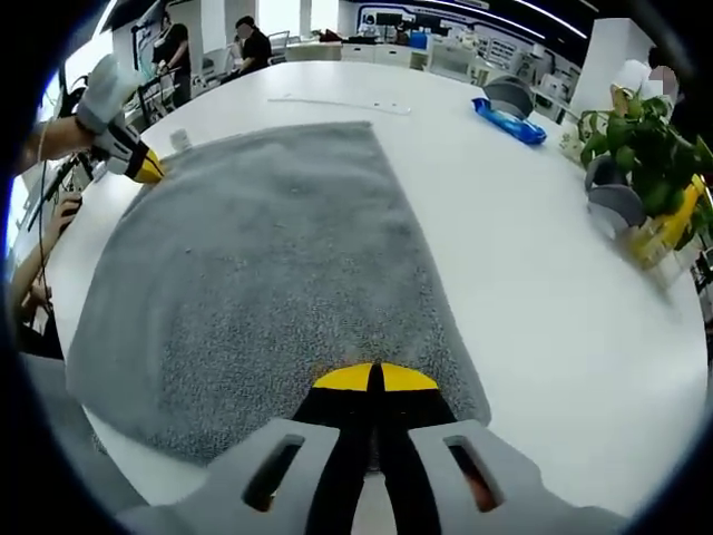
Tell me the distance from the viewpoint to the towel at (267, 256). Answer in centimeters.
15.1 centimeters

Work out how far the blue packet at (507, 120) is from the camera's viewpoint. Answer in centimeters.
34.9 centimeters

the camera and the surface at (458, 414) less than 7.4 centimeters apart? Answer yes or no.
no

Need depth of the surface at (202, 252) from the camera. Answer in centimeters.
14.9 centimeters

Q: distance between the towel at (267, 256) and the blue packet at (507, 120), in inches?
19.0 inches

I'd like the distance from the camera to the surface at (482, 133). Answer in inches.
13.0 inches

